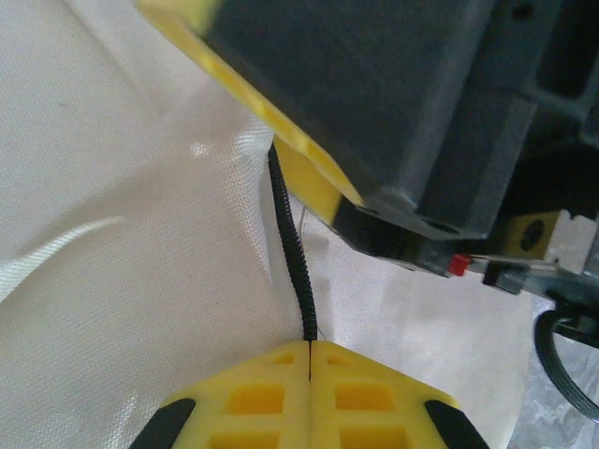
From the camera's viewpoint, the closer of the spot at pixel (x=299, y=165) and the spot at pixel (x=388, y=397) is the spot at pixel (x=388, y=397).
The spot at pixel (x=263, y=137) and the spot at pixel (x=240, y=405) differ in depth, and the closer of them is the spot at pixel (x=240, y=405).
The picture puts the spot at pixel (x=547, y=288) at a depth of 100 millimeters.
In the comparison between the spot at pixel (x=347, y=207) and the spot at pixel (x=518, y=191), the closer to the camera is the spot at pixel (x=518, y=191).
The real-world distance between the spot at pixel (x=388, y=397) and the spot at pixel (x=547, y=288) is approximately 62 millimeters.
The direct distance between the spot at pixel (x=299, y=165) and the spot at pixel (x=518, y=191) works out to 81 millimeters.
